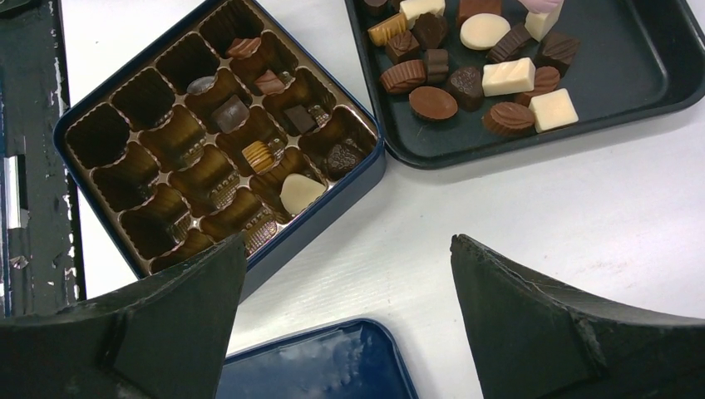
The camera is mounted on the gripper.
Q: Which edge of the photo, left or right, is the black tray at (635, 78) nearer to?
A: Right.
Q: Does the gold compartment liner at (177, 189) appear somewhere other than left of the photo's centre?
A: No.
Q: Would lifting the black tray at (635, 78) straight up in the picture leave it on the right side of the image?
A: Yes.
